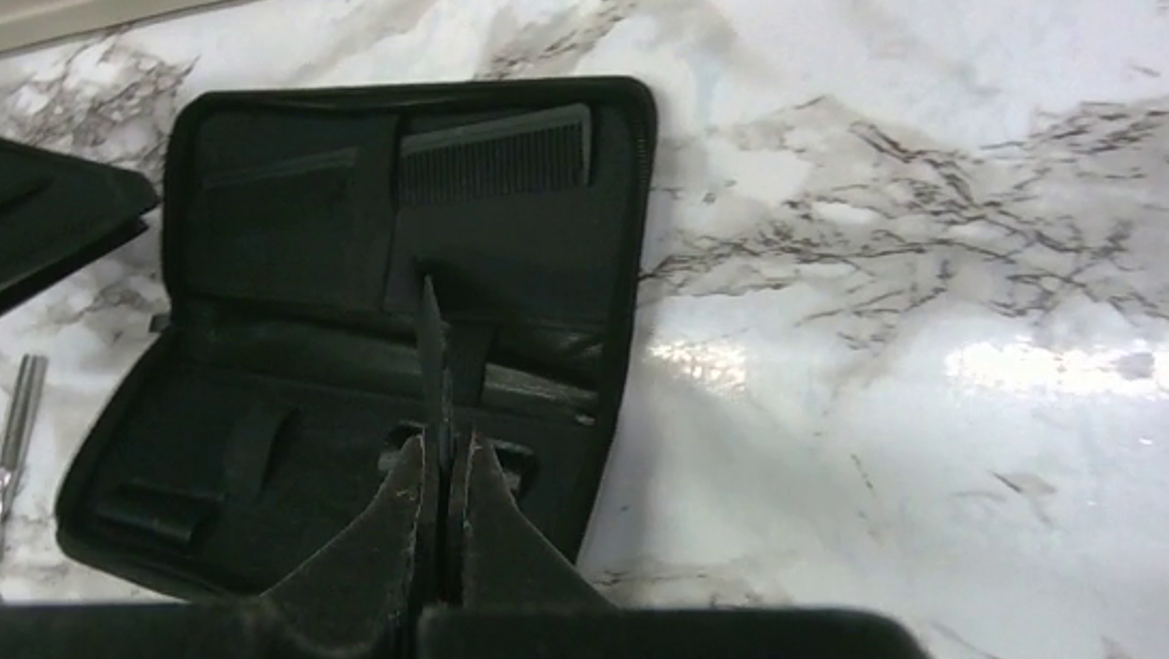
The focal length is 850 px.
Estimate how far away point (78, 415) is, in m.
0.416
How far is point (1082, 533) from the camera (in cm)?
22.3
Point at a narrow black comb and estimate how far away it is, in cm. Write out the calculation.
Position in the image: (528, 153)
Edges: (490, 121), (498, 196)
Size in the image = √((498 − 490)² + (196 − 121)²) = 75 px
Physical size ≈ 2.8 cm
Distance from the camera = focal length × physical size / size in the image = 850 × 2.8 / 75 = 31.7 cm
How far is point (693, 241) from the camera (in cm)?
28.0
